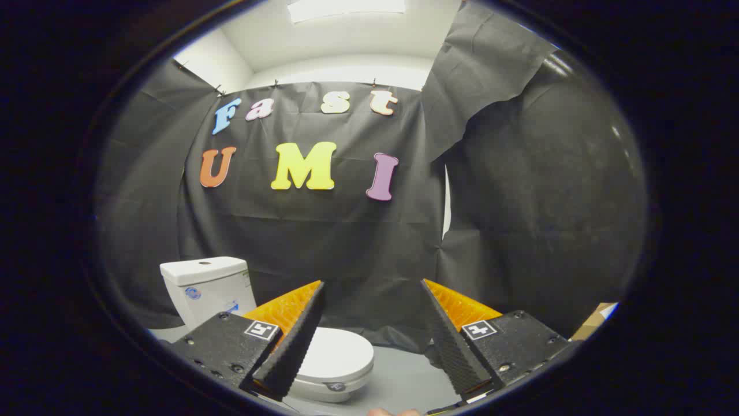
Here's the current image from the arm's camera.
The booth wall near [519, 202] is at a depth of 42.6 cm.
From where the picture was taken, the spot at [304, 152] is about 101.6 cm away.
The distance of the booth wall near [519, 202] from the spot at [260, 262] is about 139.9 cm.
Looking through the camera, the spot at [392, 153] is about 108.4 cm away.
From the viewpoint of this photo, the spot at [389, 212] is 111.2 cm away.
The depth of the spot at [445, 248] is 88.6 cm.
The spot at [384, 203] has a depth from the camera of 110.9 cm.
